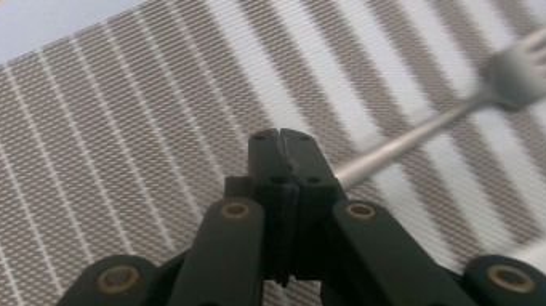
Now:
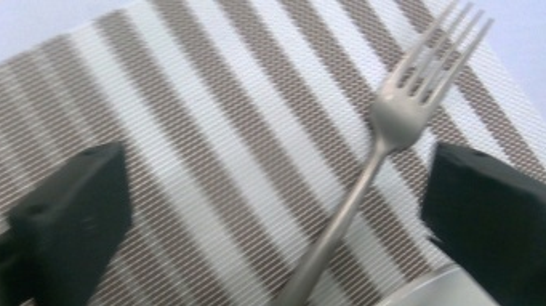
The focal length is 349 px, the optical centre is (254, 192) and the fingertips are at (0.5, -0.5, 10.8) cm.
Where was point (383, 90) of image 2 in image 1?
[507, 52]
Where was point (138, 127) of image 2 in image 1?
[256, 69]
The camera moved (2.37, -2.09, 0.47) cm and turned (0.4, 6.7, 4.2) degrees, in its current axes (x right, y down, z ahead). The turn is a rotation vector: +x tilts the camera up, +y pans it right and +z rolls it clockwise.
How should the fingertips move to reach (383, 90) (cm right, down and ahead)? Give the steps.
Same point in image 1: (507, 52)
Lens distortion: small
Without the rotation = (507, 52) rotated by (-0.4, -6.7, -4.2) degrees = (439, 49)
Parallax in x = 439 − 383 = 56 px
Pixels from centre = 439 − 254 = 185 px
Depth = (focal length × move right − pixels from centre × move ahead) ÷ parallax = (349 × 2.37 − 185 × 0.47) ÷ 56 = (827.13 − 86.95) ÷ 56 = 740.18 ÷ 56 = 13.2 cm
Right of the camera = (x − centre x) × depth ÷ focal length = (383 − 254) × 13.2 ÷ 349 = 4.9 cm
Down from the camera = (y − centre y) × depth ÷ focal length = (90 − 192) × 13.2 ÷ 349 = -3.9 cm
Offset = (right, down, depth) − fingertips = (4.9, -3.9, 13.2) − (0.5, -0.5, 10.8) = (4.4, -3.4, 2.4) cm
Would the fingertips close on that exact spot? no
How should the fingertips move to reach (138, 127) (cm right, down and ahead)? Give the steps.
Same point in image 1: (256, 69)
Lens distortion: small
Without the rotation = (256, 69) rotated by (-0.4, -6.7, -4.2) degrees = (206, 72)
Parallax in x = 206 − 138 = 68 px
Pixels from centre = 206 − 254 = -48 px
Depth = (focal length × move right − pixels from centre × move ahead) ÷ parallax = (349 × 2.37 − (-48) × 0.47) ÷ 68 = (827.13 − (-22.56)) ÷ 68 = 849.69 ÷ 68 = 12.5 cm
Right of the camera = (x − centre x) × depth ÷ focal length = (138 − 254) × 12.5 ÷ 349 = -4.2 cm
Down from the camera = (y − centre y) × depth ÷ focal length = (127 − 192) × 12.5 ÷ 349 = -2.3 cm
Offset = (right, down, depth) − fingertips = (-4.2, -2.3, 12.5) − (0.5, -0.5, 10.8) = (-4.7, -1.8, 1.7) cm
Would the fingertips close on that exact spot? no
